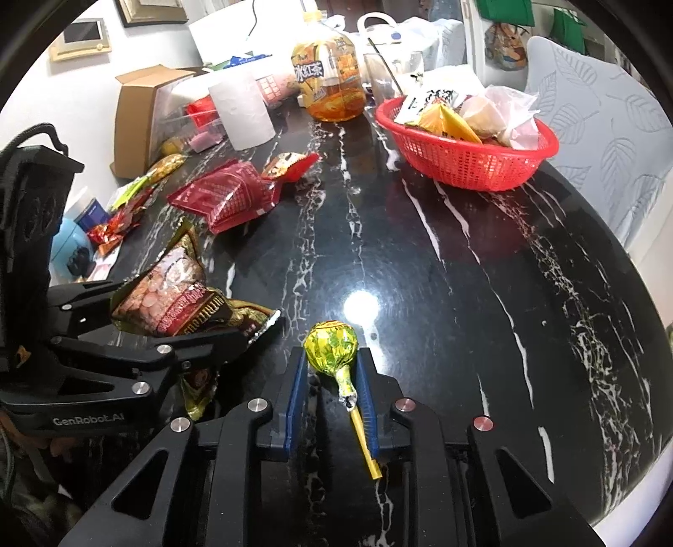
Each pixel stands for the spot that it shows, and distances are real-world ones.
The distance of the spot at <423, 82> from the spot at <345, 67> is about 4.5 inches.
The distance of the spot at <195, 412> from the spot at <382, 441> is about 4.4 inches.
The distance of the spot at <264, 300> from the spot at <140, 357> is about 3.8 inches.
